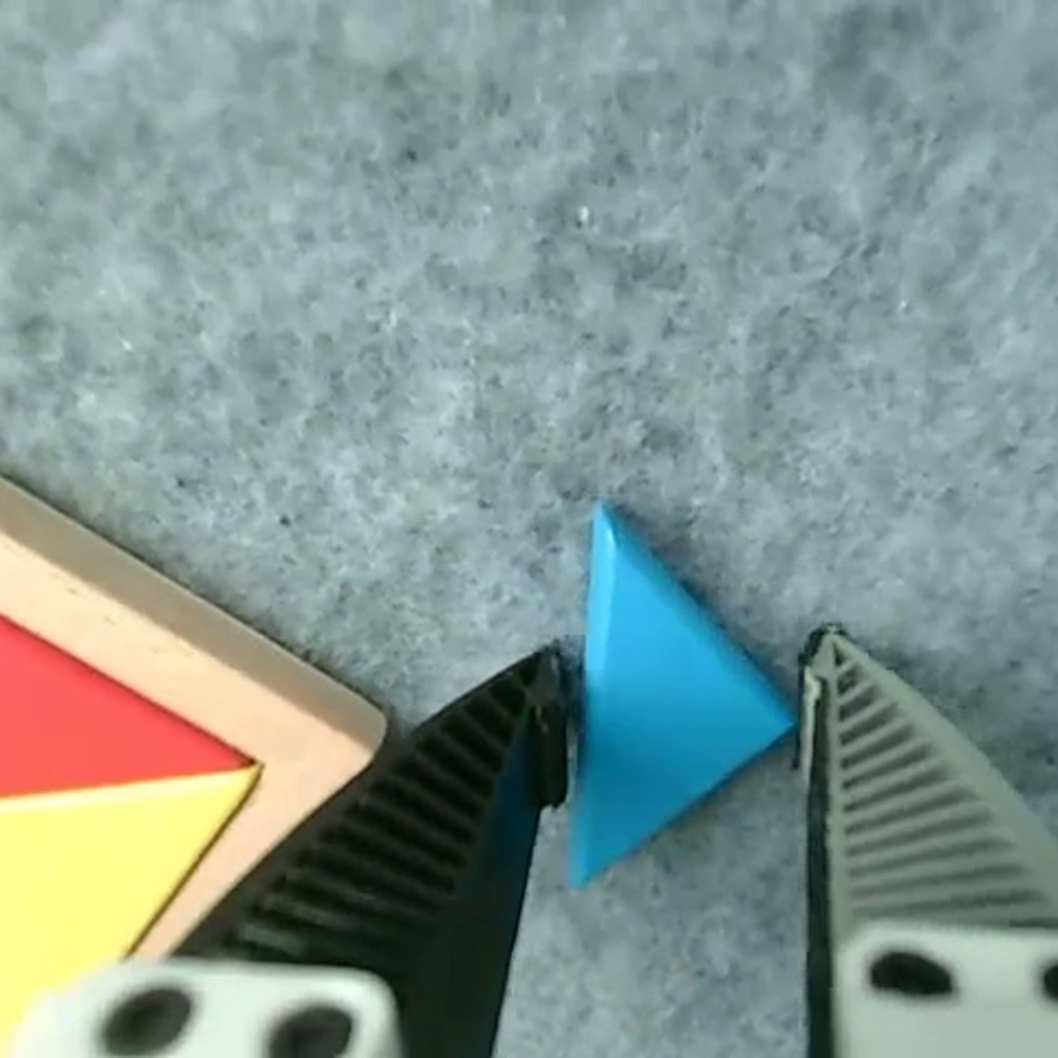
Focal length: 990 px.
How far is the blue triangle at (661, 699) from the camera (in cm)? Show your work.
Actual size ≈ 2.4 cm
Edges: (585, 694), (789, 709)
Apparent size = √((789 - 585)² + (709 - 694)²) = 205 px
Distance = focal length × actual size / apparent size = 990 × 2.4 / 205 = 11.6 cm
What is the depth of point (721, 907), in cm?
13.7
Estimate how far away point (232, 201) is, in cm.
10.3
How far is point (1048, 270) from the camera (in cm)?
10.2
